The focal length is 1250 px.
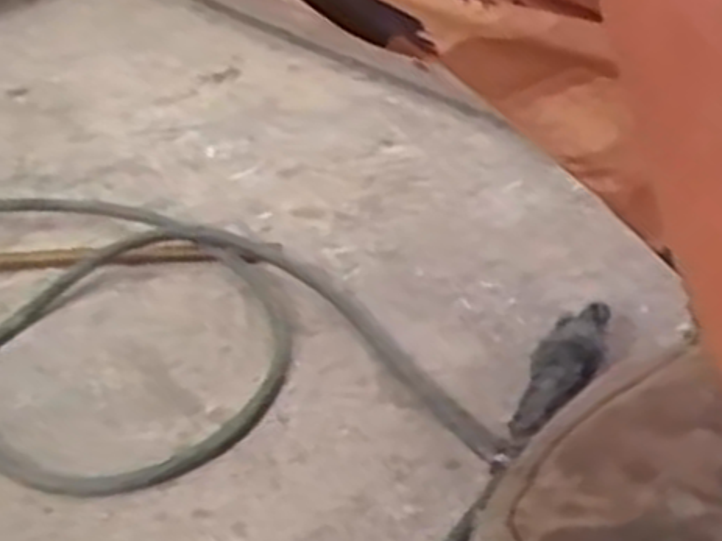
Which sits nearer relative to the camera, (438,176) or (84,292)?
(84,292)

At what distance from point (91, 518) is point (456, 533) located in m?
0.14

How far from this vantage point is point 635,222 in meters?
0.39

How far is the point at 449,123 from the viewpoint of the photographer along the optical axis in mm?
680

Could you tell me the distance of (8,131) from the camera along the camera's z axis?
68.7cm

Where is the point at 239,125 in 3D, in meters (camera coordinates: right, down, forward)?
(-0.067, -0.080, 0.690)

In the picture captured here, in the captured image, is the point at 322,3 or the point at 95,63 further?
the point at 95,63

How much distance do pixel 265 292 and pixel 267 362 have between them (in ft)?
0.16

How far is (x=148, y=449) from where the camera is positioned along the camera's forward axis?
1.669ft

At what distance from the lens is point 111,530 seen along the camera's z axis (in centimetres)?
47.7

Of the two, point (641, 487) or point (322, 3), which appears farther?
point (641, 487)

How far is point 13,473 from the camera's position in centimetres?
50.4

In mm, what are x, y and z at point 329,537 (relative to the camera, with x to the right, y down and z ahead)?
(-12, 101, 474)

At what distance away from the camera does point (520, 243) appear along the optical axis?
599mm

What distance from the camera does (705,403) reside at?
0.44 metres

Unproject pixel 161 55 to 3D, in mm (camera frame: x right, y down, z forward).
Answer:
(-119, -128, 740)

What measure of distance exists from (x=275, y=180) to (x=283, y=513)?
223 mm

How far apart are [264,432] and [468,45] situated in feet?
0.73

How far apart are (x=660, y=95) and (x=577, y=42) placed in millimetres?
106

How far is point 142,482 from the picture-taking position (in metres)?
0.49

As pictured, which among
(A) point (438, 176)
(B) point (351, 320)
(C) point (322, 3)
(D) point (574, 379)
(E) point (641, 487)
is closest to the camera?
(C) point (322, 3)

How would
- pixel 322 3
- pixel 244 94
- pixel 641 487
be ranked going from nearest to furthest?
pixel 322 3 < pixel 641 487 < pixel 244 94

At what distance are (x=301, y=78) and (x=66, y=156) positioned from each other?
0.480ft
